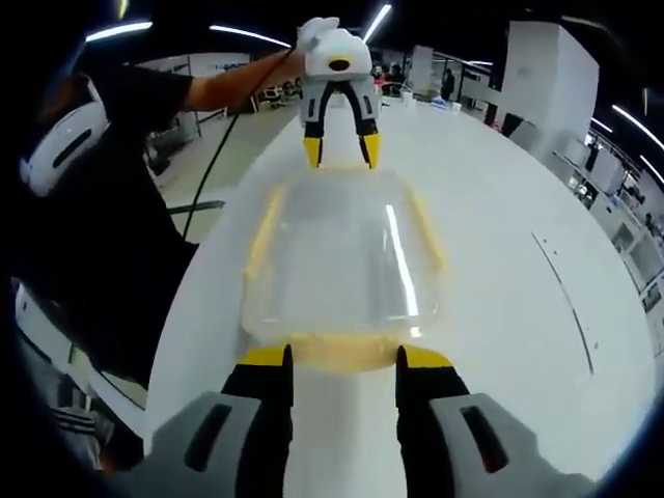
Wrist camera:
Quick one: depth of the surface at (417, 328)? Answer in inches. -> Maybe 7.7 in.
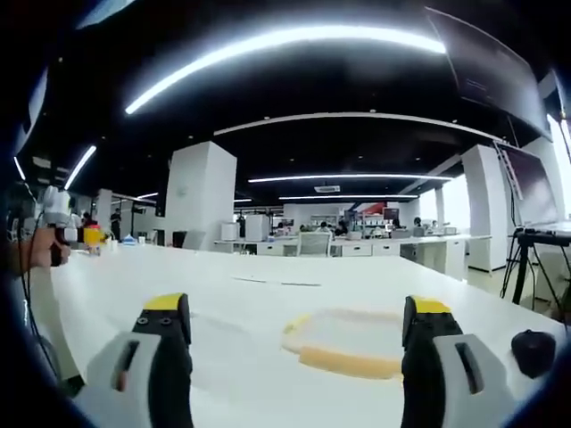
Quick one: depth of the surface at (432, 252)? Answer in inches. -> Maybe 96.3 in.
